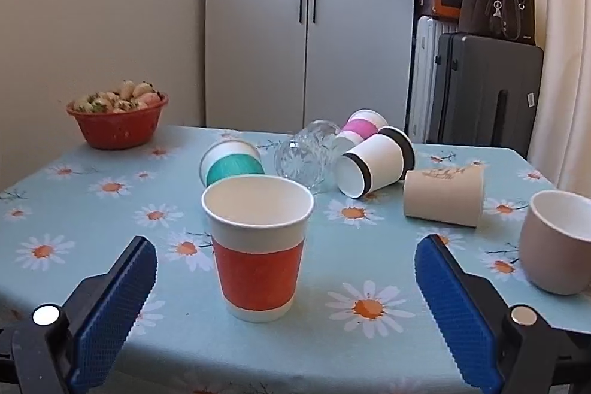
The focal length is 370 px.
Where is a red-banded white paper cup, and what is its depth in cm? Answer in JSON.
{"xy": [258, 215], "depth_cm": 24.4}
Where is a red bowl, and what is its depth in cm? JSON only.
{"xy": [102, 129], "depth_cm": 54.4}
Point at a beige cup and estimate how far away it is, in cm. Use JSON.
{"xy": [568, 234], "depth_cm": 22.2}
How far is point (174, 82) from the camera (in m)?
1.58
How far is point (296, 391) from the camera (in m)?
0.20
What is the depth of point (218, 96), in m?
1.87
